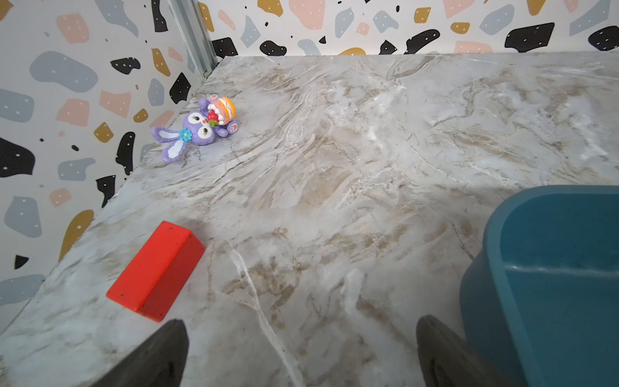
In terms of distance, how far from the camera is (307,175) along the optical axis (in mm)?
238

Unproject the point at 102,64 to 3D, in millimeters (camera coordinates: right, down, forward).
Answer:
(-261, -153, 289)

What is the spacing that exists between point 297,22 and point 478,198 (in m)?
0.364

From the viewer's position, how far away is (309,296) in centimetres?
16.9

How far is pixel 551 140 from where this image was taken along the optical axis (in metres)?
0.241

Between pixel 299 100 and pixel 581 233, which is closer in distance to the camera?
pixel 581 233

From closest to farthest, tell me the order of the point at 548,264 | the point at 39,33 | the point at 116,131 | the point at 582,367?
the point at 582,367, the point at 548,264, the point at 39,33, the point at 116,131

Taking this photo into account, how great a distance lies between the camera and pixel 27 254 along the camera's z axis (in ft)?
0.746

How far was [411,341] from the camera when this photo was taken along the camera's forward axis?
149mm

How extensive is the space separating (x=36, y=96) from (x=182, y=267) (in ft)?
0.792

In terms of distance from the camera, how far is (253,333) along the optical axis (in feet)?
0.517

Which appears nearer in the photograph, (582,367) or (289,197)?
(582,367)

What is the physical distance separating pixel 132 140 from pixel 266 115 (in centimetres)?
20.3

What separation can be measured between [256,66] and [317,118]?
18.3cm

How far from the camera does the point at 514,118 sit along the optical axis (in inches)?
10.42

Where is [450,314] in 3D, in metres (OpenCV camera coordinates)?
(0.090, 0.072, 0.156)

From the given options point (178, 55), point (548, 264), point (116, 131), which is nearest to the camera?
point (548, 264)

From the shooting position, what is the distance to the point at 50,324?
0.556 ft

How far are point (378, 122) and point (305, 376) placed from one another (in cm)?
23.9

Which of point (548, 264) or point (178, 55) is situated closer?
point (548, 264)

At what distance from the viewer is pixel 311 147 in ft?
0.862

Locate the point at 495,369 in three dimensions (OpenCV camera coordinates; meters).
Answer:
(0.050, 0.045, 0.067)

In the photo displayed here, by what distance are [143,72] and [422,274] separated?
1.422ft
